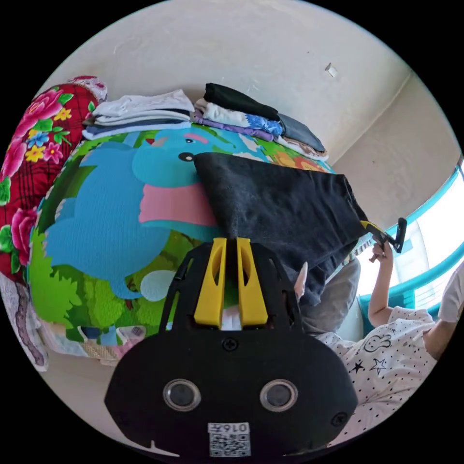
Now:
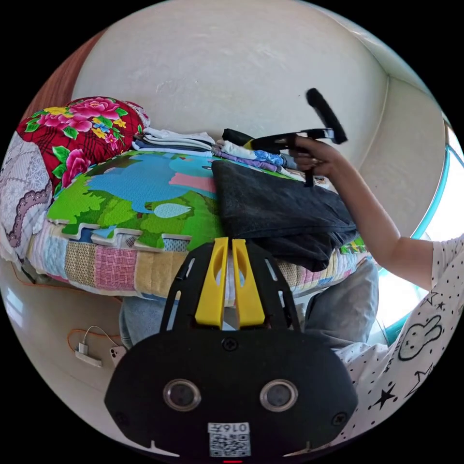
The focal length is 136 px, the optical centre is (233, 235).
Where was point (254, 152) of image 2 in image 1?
[248, 119]
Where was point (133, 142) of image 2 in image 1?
[83, 131]
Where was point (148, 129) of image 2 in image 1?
[102, 106]
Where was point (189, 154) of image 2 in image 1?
[160, 130]
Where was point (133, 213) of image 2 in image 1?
[121, 303]
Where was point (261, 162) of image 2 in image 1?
[255, 130]
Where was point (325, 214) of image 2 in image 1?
[327, 232]
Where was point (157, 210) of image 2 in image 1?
[145, 289]
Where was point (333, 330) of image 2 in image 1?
[312, 318]
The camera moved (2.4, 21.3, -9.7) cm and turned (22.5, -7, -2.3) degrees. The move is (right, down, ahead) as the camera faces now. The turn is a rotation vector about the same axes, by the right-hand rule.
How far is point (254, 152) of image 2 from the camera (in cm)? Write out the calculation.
Match in image 1: (248, 119)
Lens distortion: too large to triangulate
Estimated depth ≈ 78.1 cm
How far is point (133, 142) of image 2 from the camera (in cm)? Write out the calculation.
Match in image 1: (83, 131)
Lens distortion: too large to triangulate
Estimated depth ≈ 52.2 cm
